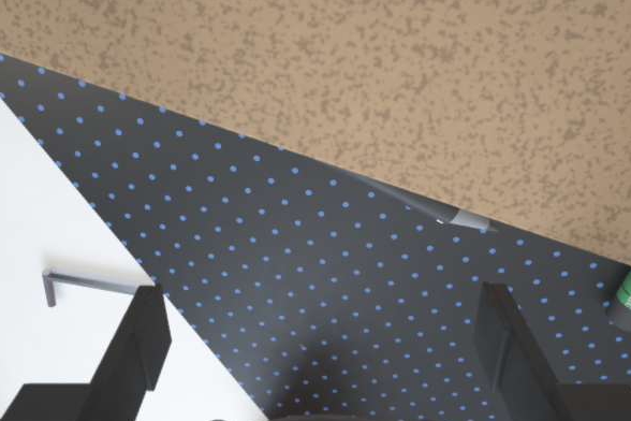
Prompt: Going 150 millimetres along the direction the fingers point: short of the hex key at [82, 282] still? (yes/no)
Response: no

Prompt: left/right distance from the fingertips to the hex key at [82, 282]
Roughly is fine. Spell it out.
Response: one hundred twenty-two millimetres to the left

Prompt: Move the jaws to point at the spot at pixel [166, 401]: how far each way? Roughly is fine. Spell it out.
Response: ninety-two millimetres to the left / one hundred sixty-six millimetres down

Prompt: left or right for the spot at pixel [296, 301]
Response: left

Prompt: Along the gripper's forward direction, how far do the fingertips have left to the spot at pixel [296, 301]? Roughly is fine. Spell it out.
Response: ninety millimetres

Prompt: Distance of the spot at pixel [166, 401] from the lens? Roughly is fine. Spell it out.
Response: three hundred millimetres

